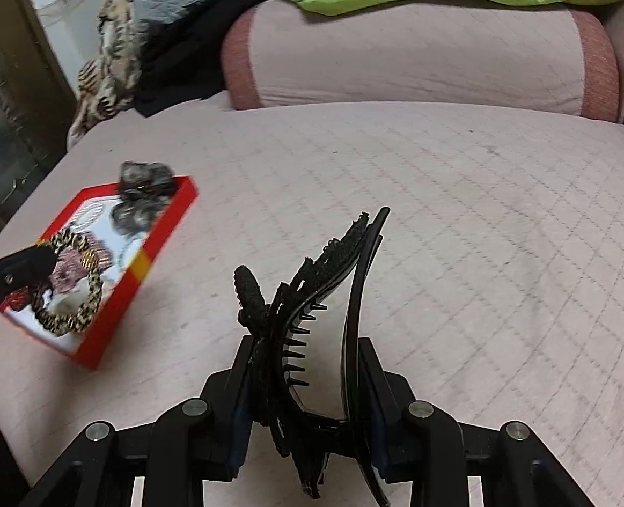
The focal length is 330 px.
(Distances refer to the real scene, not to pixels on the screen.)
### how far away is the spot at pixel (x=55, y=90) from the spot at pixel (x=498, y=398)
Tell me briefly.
Roughly 1.530 metres.

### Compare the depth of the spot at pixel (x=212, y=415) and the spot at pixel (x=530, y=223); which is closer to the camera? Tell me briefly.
Looks like the spot at pixel (x=212, y=415).

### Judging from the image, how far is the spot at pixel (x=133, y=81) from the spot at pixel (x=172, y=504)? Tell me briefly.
That's roughly 0.994 metres.

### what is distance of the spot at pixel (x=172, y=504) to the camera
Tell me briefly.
I'd say 0.045 metres.

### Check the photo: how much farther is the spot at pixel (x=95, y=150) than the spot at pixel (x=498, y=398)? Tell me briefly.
The gap is 0.478 metres.

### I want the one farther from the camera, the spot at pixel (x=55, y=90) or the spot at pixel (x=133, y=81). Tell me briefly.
That would be the spot at pixel (x=55, y=90).

